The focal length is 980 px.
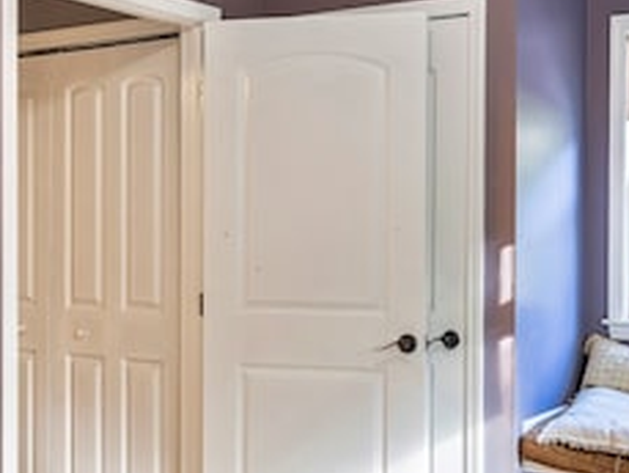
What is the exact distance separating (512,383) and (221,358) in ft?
3.23

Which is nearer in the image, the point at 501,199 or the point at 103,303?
the point at 501,199

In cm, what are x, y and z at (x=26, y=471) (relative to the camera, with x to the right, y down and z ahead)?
(-119, 97, 420)

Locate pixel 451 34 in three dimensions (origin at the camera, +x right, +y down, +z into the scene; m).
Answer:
(0.46, -0.67, 3.22)

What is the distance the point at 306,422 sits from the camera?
325cm

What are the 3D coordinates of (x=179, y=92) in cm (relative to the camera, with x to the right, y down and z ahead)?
(-47, -51, 353)

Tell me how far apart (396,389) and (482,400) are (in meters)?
0.28

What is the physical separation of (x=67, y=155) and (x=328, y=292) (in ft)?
4.42

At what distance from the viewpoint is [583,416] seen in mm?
3169

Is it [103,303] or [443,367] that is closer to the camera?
[443,367]

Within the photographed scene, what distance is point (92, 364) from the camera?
3880 millimetres

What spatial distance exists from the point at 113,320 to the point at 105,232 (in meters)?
0.34

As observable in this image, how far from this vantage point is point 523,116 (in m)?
3.16

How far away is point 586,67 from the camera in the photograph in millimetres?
3672

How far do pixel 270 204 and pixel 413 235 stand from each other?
504mm

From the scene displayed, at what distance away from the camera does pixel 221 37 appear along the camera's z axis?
335cm

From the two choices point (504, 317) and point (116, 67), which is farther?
point (116, 67)

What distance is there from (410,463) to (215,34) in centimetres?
157

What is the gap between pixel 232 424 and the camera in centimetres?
335

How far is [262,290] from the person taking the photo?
3.30 metres

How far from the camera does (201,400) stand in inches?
136
